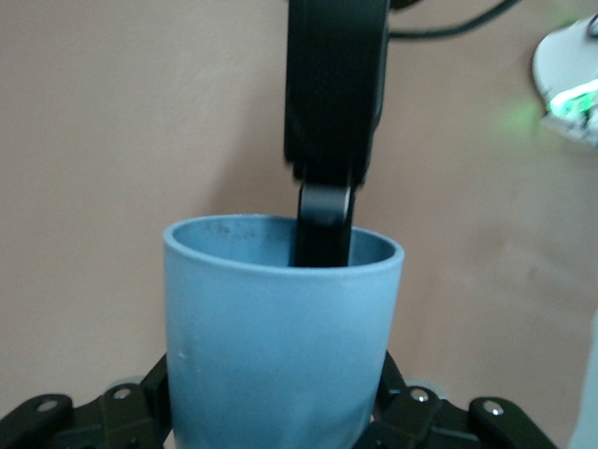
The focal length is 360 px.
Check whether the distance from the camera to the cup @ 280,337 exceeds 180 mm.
no
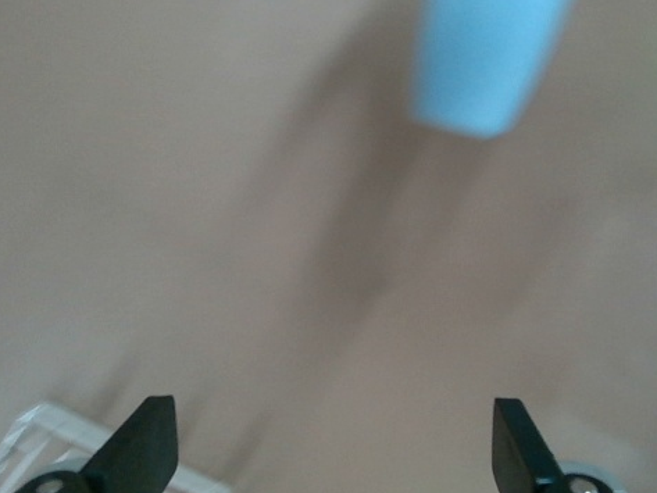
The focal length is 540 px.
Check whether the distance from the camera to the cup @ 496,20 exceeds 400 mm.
no
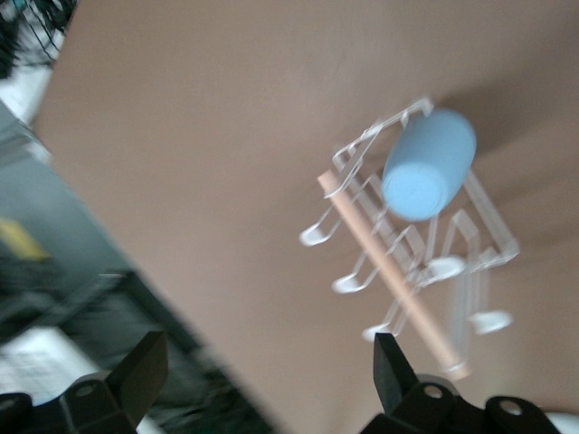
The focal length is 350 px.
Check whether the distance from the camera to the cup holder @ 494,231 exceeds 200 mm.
yes
